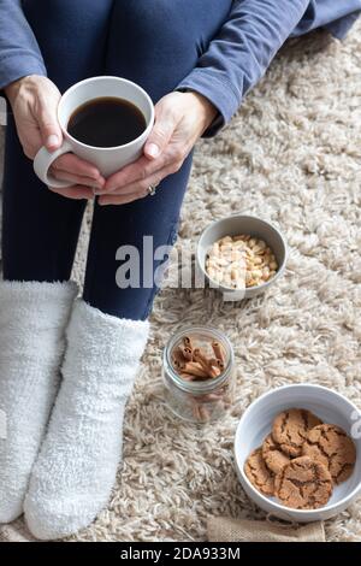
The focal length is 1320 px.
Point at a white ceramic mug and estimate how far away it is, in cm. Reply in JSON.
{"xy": [90, 152], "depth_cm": 129.9}
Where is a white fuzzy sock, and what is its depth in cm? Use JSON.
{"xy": [84, 423], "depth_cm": 151.5}
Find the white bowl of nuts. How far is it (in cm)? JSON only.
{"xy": [241, 255], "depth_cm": 164.5}
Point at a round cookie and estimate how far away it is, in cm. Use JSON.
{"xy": [331, 450], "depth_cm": 151.3}
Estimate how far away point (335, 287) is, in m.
1.647
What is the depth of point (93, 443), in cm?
151.5
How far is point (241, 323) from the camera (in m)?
1.631
